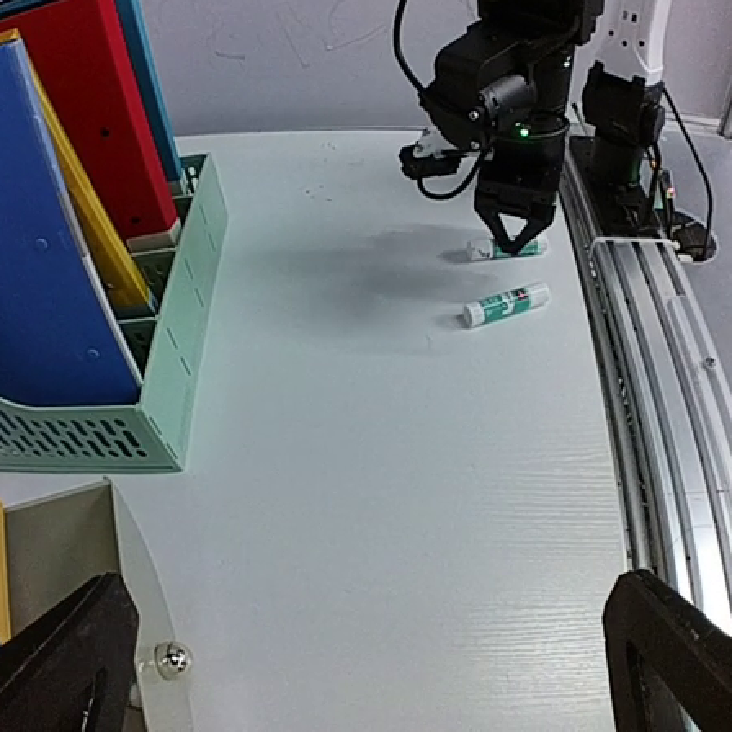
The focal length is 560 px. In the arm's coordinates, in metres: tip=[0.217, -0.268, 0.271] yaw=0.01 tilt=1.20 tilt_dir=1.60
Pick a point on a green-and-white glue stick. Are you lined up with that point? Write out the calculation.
Green-and-white glue stick: at (531, 298)
Where the gripper would land if lowered vertically: (399, 715)
Gap right in the picture ≈ 0.134 m
Gap up in the picture ≈ 0.339 m
Picture right, in the arm's axes = (cos(yaw), sin(yaw)) = (cos(0.01), sin(0.01)) = (1.000, 0.010)
Picture up, in the arm's axes = (-sin(yaw), cos(yaw)) = (-0.010, 1.000)
Move = gap right * picture right + gap up * picture up = 0.134 * (1.000, 0.010) + 0.339 * (-0.010, 1.000) = (0.131, 0.340) m
New position = tip + move = (0.217, -0.268) + (0.131, 0.340) = (0.348, 0.072) m
Distance to move = sqrt(0.131^2 + 0.340^2) = 0.364 m
Lined up (within 0.02 m)? 0.364 >= 0.02, so no
